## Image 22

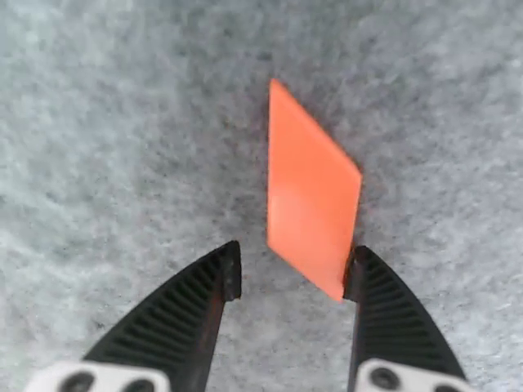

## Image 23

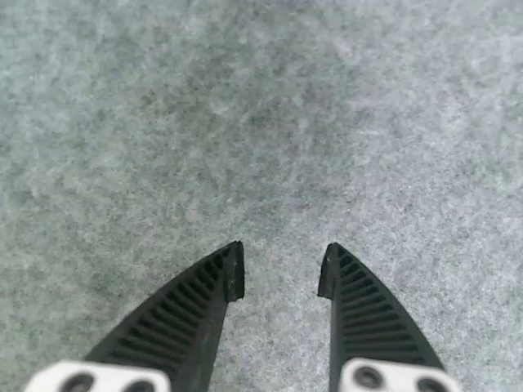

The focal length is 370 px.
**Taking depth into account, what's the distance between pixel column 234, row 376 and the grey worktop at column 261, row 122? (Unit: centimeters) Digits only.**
10.6

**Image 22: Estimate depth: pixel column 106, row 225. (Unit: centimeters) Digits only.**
12.4

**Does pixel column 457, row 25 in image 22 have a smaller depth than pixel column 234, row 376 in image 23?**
yes

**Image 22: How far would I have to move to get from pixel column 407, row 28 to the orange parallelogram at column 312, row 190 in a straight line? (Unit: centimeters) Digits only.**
4.7

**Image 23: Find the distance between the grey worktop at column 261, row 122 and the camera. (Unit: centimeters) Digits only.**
14.5

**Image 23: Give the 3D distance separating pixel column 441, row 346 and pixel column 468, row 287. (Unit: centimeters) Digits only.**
2.8

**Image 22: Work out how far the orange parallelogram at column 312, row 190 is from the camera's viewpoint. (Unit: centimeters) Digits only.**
10.6

